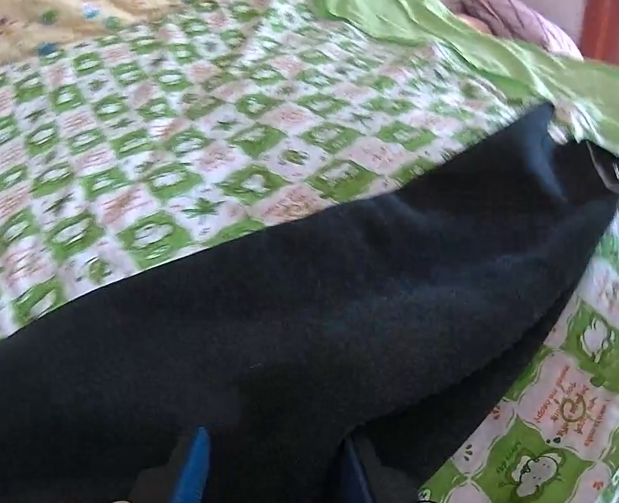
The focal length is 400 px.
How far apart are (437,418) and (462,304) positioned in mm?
52

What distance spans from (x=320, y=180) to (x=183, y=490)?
223 millimetres

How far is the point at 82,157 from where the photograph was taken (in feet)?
1.04

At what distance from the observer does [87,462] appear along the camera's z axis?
0.11m

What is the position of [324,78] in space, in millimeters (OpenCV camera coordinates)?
(19, -189, 409)

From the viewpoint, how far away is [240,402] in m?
0.13

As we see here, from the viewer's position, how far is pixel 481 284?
17.9 centimetres

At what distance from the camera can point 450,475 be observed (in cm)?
13.9

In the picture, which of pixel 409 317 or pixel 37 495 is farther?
pixel 409 317

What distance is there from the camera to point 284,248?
0.18m

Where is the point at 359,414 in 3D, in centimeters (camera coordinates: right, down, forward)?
(1.7, 5.4, 12.7)

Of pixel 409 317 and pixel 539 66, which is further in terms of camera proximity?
pixel 539 66

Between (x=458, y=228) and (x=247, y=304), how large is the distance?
11.6 cm

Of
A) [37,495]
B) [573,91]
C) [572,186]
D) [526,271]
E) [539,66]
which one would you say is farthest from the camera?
[539,66]

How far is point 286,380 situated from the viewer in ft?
0.45

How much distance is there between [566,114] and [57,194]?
1.604 ft

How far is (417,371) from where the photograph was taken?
0.14 m
